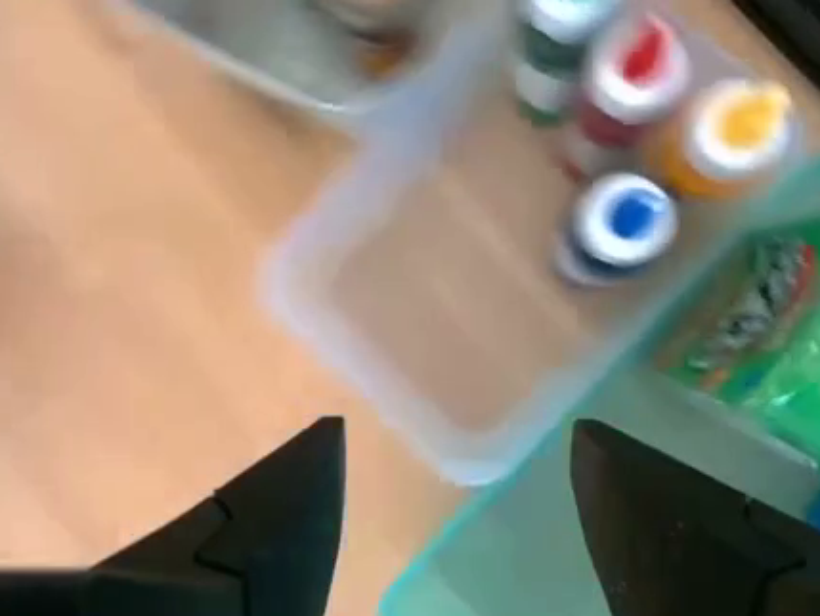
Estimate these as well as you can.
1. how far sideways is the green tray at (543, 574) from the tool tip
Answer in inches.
2.2 in right
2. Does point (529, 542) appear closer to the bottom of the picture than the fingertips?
Yes
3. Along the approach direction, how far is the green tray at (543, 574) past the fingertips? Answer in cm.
About 14.5 cm
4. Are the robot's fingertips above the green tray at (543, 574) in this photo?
Yes
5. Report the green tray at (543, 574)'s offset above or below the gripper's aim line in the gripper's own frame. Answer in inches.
6.1 in down
